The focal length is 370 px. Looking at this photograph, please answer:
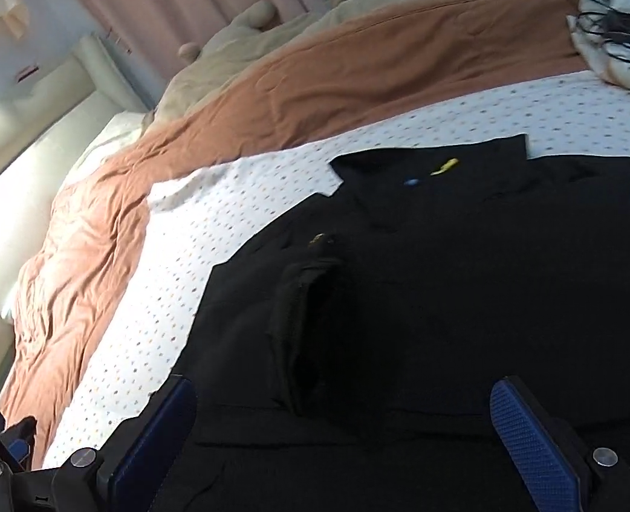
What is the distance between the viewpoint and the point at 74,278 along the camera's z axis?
0.734 metres

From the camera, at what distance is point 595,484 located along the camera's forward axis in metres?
0.053

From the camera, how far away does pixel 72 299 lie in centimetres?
70.2

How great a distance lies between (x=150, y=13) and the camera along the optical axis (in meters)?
1.217

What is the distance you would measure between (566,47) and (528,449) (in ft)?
2.106

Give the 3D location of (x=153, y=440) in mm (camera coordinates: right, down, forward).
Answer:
(-41, 45, 80)

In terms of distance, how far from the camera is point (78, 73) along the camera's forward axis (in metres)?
1.324

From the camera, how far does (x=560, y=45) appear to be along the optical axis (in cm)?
45.0

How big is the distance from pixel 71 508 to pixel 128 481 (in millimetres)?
17

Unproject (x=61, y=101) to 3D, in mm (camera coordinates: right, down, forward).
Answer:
(-1066, -648, 1233)

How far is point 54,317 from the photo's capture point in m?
0.691

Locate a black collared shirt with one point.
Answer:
(468, 289)

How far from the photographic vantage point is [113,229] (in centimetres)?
76.9
